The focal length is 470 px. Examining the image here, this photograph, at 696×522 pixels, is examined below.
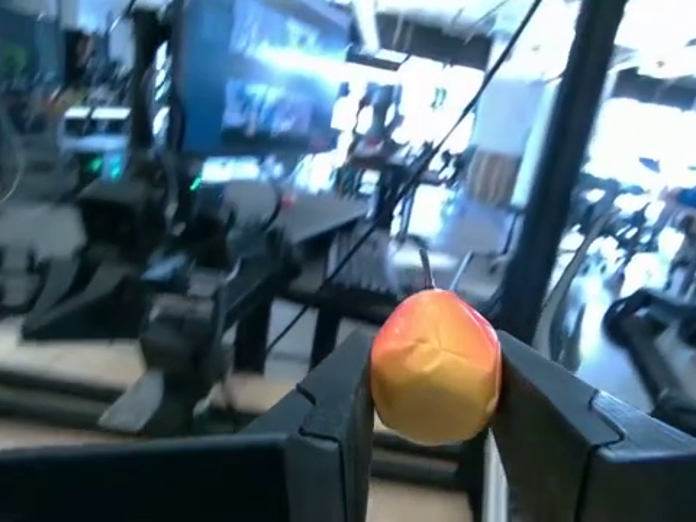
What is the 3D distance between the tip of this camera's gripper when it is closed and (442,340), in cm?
2.2

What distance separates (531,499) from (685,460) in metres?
0.04

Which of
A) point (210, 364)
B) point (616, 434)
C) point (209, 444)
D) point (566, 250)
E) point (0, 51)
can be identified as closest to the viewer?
point (209, 444)

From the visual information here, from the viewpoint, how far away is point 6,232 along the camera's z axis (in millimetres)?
3313

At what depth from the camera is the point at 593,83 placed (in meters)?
0.41

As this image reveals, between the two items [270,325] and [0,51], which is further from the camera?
[0,51]

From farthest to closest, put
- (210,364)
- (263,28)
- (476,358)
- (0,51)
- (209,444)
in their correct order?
(0,51) > (263,28) > (210,364) > (476,358) > (209,444)

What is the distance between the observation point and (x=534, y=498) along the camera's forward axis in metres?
0.07

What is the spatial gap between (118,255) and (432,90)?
4178mm

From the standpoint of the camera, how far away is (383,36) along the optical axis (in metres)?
4.24

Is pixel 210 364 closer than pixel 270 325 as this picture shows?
Yes

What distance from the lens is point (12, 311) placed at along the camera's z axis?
1.258ft

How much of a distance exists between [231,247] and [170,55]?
0.52 m

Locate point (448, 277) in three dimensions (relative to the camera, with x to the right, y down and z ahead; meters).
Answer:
(0.240, 0.040, 1.097)

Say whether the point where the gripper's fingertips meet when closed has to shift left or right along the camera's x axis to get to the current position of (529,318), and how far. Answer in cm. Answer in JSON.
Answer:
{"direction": "right", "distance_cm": 16.7}

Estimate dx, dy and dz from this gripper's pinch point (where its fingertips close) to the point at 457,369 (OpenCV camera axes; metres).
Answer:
(0.001, -0.001, -0.024)

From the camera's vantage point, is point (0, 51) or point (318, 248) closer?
point (318, 248)

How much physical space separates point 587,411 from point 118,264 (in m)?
0.38

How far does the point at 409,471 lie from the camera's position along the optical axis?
0.55 meters

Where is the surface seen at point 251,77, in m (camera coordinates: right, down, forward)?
(-0.206, -0.396, 1.037)

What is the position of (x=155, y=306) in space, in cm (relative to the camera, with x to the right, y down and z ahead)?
(-14.9, 3.6, 37.9)

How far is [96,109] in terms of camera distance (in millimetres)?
4262

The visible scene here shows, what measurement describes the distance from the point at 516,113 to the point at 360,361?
4.19m

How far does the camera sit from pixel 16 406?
0.58 metres

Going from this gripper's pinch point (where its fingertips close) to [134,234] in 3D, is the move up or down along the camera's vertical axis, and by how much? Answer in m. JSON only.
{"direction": "up", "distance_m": 0.042}

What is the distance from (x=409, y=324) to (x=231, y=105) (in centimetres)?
100.0

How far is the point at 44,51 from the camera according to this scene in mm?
3903
